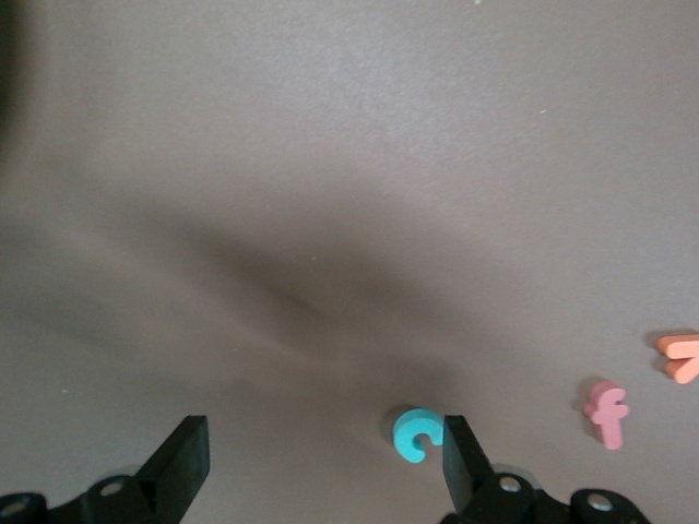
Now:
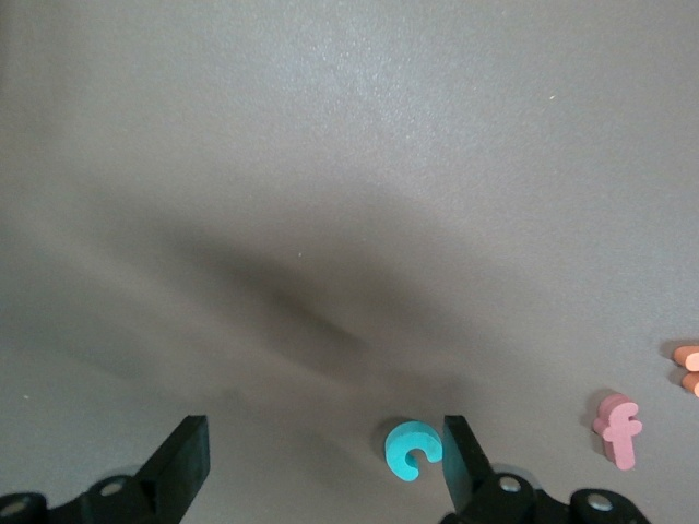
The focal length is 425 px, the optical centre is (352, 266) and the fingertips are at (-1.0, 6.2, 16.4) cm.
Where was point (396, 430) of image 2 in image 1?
[403, 417]
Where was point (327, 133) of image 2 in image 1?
[337, 147]
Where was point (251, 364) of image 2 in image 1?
[263, 356]
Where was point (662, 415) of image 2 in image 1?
[646, 399]
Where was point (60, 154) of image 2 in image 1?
[93, 171]
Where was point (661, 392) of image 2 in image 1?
[645, 378]
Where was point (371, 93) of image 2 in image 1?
[378, 110]
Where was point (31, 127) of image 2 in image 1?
[68, 146]
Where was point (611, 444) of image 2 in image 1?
[599, 427]
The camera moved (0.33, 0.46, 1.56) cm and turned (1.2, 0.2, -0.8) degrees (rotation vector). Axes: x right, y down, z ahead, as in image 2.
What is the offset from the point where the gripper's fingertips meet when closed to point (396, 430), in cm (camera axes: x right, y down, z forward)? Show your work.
Match in image 1: (403, 417)
Lens distortion: small
Corrected for the turn = (403, 417) rotated by (-1.2, -0.2, 0.8) degrees = (400, 428)
Disparity in x = 400 - 396 = 4 px, too small to triangulate
Depth ≈ 18.4 cm
Right of the camera = (x - centre x) * depth / focal length = (396 - 352) * 18.4 / 425 = 1.9 cm
Down from the camera = (y - centre y) * depth / focal length = (430 - 266) * 18.4 / 425 = 7.1 cm
From the fingertips = (right, down, depth) - fingertips = (1.9, 7.1, 18.4) - (-1.0, 6.2, 16.4) = (2.9, 0.9, 2.0) cm
Between the fingers? no
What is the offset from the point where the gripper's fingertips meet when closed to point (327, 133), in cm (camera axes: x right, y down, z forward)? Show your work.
Match in image 1: (337, 147)
Lens distortion: small
Corrected for the turn = (337, 147) rotated by (-1.2, -0.2, 0.8) degrees = (337, 156)
Disparity in y = 156 - 133 = 23 px
Pixels from centre = 156 - 266 = -110 px
Depth = (focal length * move down - pixels from centre * move ahead) / disparity = (425 * 0.46 - (-110) * 1.56) / 23 = (195.5 - (-171.6)) / 23 = 367.1 / 23 = 16.0 cm
Right of the camera = (x - centre x) * depth / focal length = (327 - 352) * 16.0 / 425 = -0.9 cm
Down from the camera = (y - centre y) * depth / focal length = (133 - 266) * 16.0 / 425 = -5.0 cm
From the fingertips = (right, down, depth) - fingertips = (-0.9, -5.0, 16.0) - (-1.0, 6.2, 16.4) = (0.1, -11.2, -0.4) cm
Between the fingers? no
